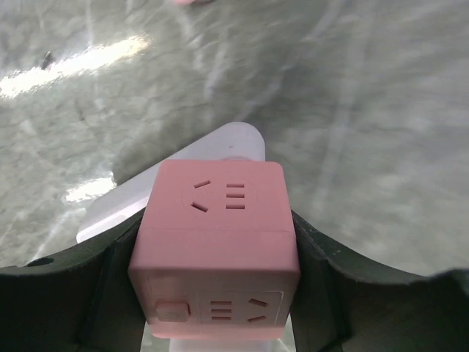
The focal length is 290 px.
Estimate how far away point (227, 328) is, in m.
0.118
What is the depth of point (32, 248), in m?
0.242
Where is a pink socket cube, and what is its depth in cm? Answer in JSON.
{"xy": [214, 270], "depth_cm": 9.5}
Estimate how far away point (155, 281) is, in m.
0.099
